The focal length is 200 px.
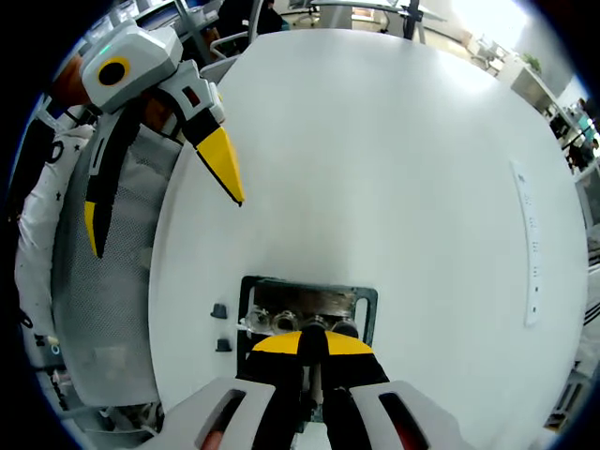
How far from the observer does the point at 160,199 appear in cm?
25.1

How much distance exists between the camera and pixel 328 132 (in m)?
0.235

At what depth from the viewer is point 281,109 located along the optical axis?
252mm

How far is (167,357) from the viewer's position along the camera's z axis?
0.189 metres

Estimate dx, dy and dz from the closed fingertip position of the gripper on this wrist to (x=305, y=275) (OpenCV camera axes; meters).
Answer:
(-0.008, -0.024, 0.074)

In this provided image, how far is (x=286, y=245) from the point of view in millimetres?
208

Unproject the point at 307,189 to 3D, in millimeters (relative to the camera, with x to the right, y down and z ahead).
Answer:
(-1, -54, 219)

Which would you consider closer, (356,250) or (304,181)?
(356,250)

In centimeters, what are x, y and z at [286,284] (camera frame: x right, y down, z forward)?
(-1.9, 3.8, 16.0)

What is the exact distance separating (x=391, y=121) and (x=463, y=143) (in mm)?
128

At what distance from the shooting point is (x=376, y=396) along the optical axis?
0.046 meters

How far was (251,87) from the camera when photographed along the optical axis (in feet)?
0.900

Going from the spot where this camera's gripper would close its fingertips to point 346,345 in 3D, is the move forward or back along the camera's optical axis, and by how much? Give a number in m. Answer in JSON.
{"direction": "back", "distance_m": 0.039}

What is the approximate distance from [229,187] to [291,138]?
0.531 ft

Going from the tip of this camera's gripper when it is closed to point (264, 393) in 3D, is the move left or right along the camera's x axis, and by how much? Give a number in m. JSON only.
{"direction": "left", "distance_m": 0.018}

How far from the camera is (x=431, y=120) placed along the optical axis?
23.0 centimetres

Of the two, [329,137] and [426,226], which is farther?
[329,137]

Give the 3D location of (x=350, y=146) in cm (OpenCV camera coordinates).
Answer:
(5.1, -11.4, 22.7)

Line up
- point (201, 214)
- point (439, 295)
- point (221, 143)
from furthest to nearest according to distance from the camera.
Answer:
1. point (201, 214)
2. point (439, 295)
3. point (221, 143)

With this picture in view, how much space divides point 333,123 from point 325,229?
151mm

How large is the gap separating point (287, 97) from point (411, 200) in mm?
239

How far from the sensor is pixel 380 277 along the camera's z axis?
0.632 feet

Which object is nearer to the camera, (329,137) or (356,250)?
(356,250)

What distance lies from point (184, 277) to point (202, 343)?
0.084m

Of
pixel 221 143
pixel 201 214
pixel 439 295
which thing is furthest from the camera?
pixel 201 214

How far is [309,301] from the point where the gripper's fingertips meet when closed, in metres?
0.027

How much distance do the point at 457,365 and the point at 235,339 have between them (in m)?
0.271
